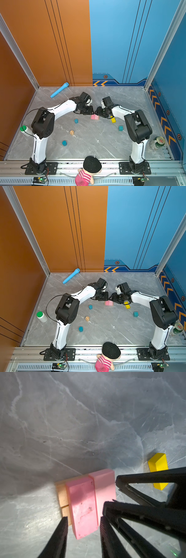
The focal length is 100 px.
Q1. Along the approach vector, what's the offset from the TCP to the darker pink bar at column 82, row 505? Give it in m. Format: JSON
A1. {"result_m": 0.021}

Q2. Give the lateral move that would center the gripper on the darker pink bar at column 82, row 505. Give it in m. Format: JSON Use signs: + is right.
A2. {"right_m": -0.001}

